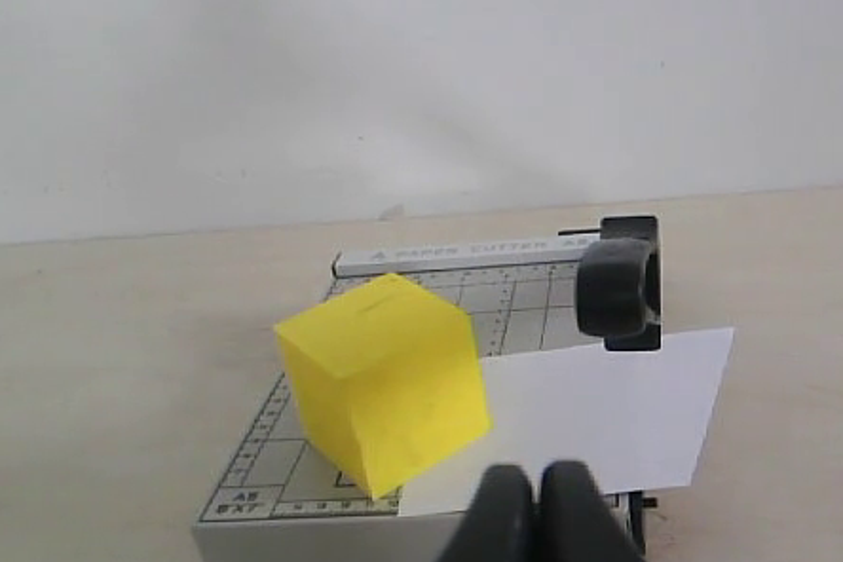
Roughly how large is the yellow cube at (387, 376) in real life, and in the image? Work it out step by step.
True span ≈ 8.4 cm
Opposite edges: (349, 292), (429, 468)
Apparent span = √((429 − 349)² + (468 − 292)²) = 193 px
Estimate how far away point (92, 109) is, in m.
0.709
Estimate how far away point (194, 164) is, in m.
0.723
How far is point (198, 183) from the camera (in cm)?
73.2
